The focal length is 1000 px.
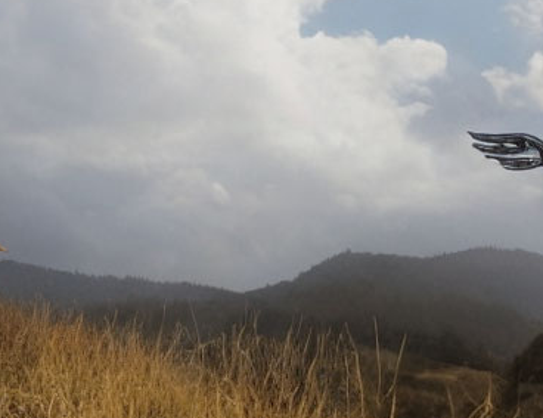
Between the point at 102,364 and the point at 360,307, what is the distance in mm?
19630

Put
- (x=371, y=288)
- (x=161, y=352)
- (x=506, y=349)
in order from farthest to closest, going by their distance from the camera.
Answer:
(x=371, y=288) > (x=506, y=349) > (x=161, y=352)

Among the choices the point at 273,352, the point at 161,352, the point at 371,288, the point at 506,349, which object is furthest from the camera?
the point at 371,288

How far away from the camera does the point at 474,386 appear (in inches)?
551

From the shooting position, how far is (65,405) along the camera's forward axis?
8.44 m

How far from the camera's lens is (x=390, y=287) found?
37.6 meters

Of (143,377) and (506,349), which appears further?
(506,349)

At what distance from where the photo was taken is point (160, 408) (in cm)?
914

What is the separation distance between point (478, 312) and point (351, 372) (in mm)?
18360

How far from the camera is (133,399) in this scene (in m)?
8.80

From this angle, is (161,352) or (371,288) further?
(371,288)

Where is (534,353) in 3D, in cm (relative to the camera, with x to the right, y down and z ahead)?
(388, 214, 1455)

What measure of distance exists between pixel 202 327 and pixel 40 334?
2.14m

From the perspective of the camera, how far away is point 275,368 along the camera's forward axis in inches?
379

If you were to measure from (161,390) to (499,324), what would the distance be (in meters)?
21.7

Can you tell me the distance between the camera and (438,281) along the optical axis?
44.0 m

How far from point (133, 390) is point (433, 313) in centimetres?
2106

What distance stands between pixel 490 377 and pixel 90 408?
25.2 ft

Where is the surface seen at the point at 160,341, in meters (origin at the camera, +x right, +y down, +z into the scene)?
(-1.26, 1.52, 11.83)

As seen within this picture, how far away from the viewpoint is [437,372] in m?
14.4

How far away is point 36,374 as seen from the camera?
394 inches

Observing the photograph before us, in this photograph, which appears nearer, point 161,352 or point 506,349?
point 161,352

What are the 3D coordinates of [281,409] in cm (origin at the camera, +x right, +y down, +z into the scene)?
(11, 188, 956)
